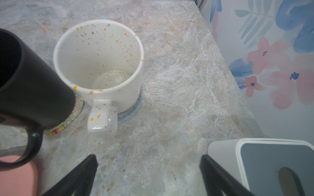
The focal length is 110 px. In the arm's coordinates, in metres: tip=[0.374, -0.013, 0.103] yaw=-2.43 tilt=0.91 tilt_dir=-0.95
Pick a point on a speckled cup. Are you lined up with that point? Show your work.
Speckled cup: at (100, 64)
Going straight down, the gripper lands at: (143, 157)
Error right in the picture ≈ -0.080 m
Error up in the picture ≈ 0.131 m
Picture right, in the arm's axes = (cos(yaw), sin(yaw)) = (cos(-2.43), sin(-2.43)) = (-0.757, -0.653)
Picture up, in the arm's axes = (-sin(yaw), cos(yaw)) = (0.653, -0.757)
Move = error right × picture right + error up × picture up = -0.080 × (-0.757, -0.653) + 0.131 × (0.653, -0.757) = (0.146, -0.047) m
New position = tip + move = (0.374, -0.013) + (0.146, -0.047) = (0.520, -0.060) m
Length of the move = √(0.146² + (-0.047)²) = 0.153 m
Lined up (within 0.02 m)? 0.153 ≥ 0.02, so no
